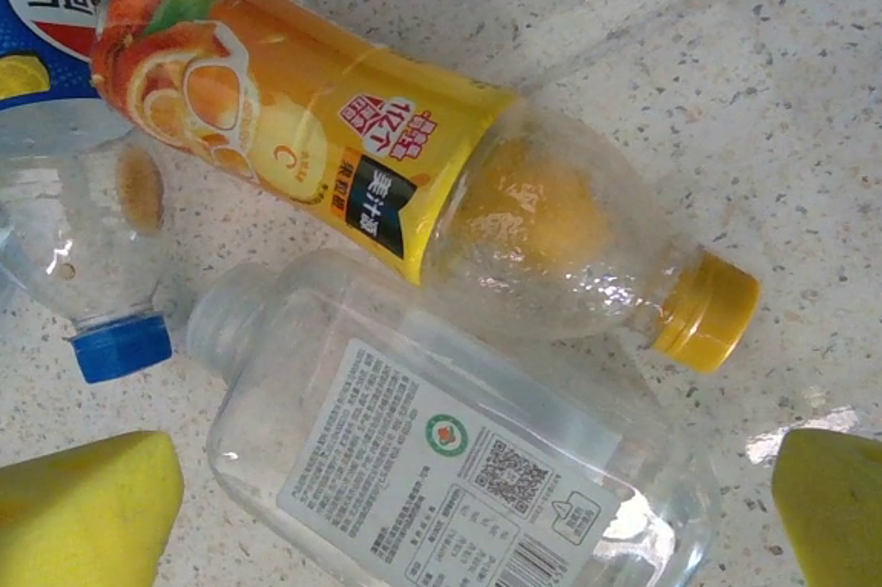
If the robot picked up the white label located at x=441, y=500 and carried it over to the orange juice bottle, would it move up or down in the image?

up

If the camera-carrying gripper advances 200 mm, do the fingertips stop short of the point even with the orange juice bottle? (yes/no)

no

